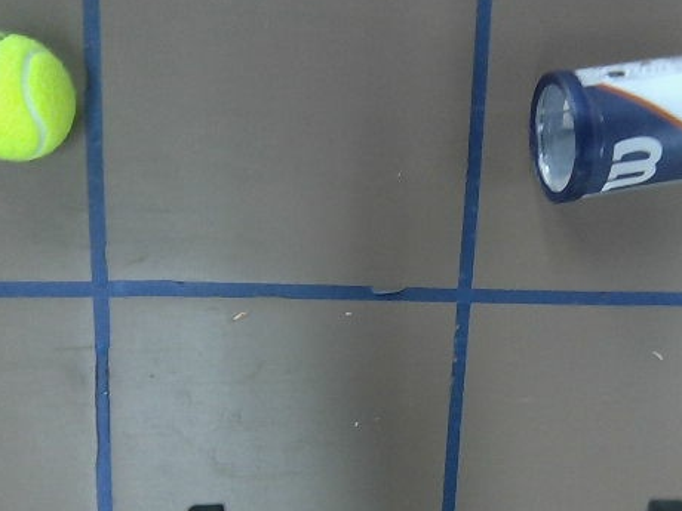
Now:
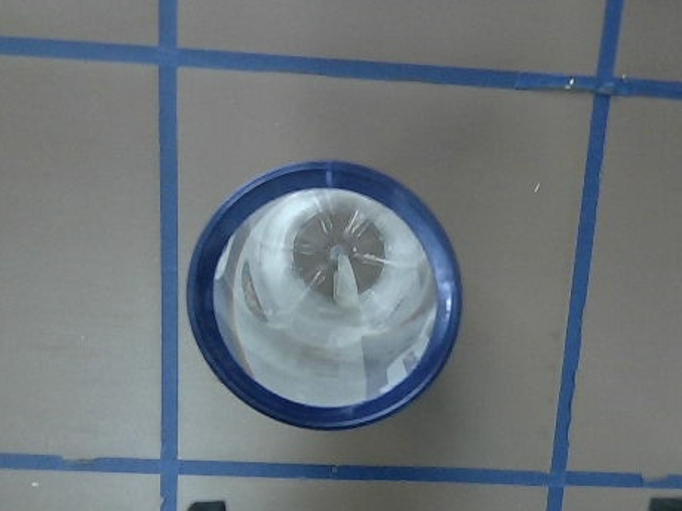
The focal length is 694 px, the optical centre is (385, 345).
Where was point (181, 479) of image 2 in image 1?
[473, 307]
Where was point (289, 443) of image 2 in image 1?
[567, 273]
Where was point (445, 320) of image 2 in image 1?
moved
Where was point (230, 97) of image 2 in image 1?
out of view
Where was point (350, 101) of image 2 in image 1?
out of view
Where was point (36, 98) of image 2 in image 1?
out of view
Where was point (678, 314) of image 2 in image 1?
out of view
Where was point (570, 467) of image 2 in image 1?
out of view
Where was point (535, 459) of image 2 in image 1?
out of view
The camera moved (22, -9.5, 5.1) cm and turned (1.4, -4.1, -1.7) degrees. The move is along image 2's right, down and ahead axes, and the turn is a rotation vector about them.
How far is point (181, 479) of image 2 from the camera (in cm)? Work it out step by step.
In image 1: (473, 307)
Lens distortion: small
With the camera's turn undone = (473, 307) rotated by (-1.4, 4.1, 1.7) degrees = (525, 327)
Disparity in x = 525 − 181 = 344 px
Pixels from centre = 525 − 385 = 140 px
Depth = (focal length × move right − pixels from centre × move ahead) ÷ disparity = (694 × 22 − 140 × 5.1) ÷ 344 = (15268 − 714) ÷ 344 = 14554 ÷ 344 = 42.3 cm
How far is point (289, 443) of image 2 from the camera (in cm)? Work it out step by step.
In image 1: (567, 273)
Lens distortion: small
With the camera's turn undone = (567, 273) rotated by (-1.4, 4.1, 1.7) degrees = (623, 295)
Disparity in x = 623 − 289 = 334 px
Pixels from centre = 623 − 385 = 238 px
Depth = (focal length × move right − pixels from centre × move ahead) ÷ disparity = (694 × 22 − 238 × 5.1) ÷ 334 = (15268 − 1213.8) ÷ 334 = 14054.2 ÷ 334 = 42.1 cm
